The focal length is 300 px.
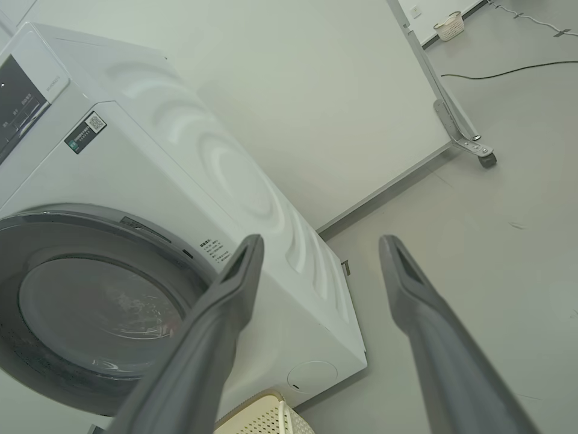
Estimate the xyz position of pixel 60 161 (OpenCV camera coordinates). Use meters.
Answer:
(-0.322, -0.077, 0.440)

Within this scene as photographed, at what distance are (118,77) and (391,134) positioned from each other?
32.10 inches

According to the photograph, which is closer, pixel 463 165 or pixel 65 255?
pixel 65 255

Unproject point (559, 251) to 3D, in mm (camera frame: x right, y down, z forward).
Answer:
(556, 70, 563)

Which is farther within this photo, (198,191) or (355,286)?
(355,286)

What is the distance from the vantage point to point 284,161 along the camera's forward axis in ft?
3.479

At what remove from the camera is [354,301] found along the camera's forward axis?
85.9 centimetres

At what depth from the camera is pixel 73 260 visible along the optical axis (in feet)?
1.735

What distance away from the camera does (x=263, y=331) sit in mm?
570

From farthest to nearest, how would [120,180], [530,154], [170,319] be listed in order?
[530,154] > [170,319] > [120,180]

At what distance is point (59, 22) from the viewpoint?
0.864 metres

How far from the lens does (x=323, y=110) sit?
0.987m

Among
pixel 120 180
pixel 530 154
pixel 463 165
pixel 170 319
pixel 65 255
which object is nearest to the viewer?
pixel 120 180

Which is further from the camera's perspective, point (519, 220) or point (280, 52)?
point (280, 52)

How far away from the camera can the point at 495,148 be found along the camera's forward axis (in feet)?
3.204

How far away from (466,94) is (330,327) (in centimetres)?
144.5

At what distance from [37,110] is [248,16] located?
660 mm

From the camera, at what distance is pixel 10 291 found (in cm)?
53.1

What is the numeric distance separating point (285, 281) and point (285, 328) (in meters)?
0.099

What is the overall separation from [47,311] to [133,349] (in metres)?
0.182

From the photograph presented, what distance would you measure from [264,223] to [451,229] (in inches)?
21.71

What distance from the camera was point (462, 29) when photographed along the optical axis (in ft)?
8.101

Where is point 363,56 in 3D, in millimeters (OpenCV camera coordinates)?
(227, -488, 922)
